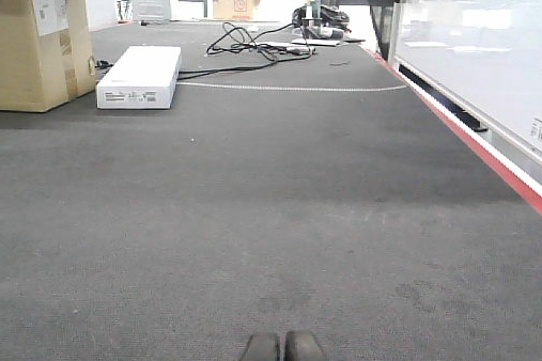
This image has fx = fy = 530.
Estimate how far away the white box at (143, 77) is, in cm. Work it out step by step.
Actual size ~ 14.7 cm
Edges: (104, 77), (176, 77)
Size in the image = 176 - 104 = 72 px
Depth = focal length * actual size / size in the image = 530 * 14.7 / 72 = 108.2 cm
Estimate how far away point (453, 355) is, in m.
0.385
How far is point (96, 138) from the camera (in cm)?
85.8
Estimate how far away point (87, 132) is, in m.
0.888
